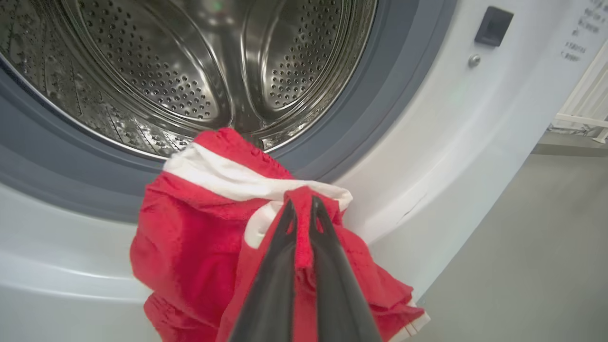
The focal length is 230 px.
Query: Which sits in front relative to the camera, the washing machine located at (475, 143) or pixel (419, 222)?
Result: The washing machine located at (475, 143)
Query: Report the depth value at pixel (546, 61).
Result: Around 149mm
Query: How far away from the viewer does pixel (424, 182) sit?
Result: Around 205mm
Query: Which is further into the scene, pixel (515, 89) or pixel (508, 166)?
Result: Pixel (508, 166)
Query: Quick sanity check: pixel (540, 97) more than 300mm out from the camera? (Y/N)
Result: N
